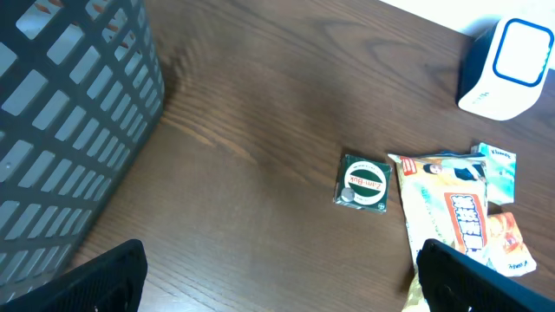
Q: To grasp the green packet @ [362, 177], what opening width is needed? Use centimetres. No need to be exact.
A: 6 centimetres
